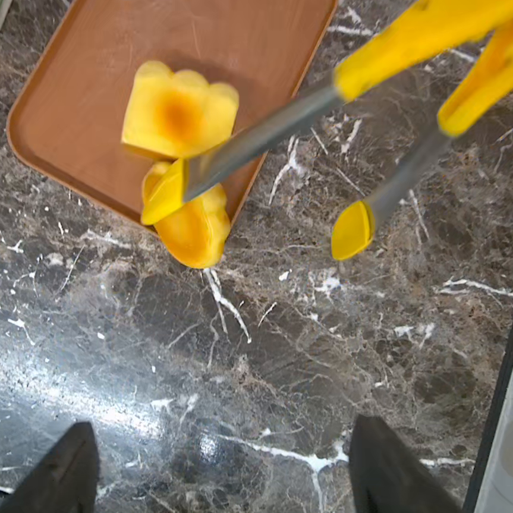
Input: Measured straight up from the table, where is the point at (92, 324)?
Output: approximately 0 millimeters
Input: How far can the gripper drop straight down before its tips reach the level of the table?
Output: approximately 290 millimeters
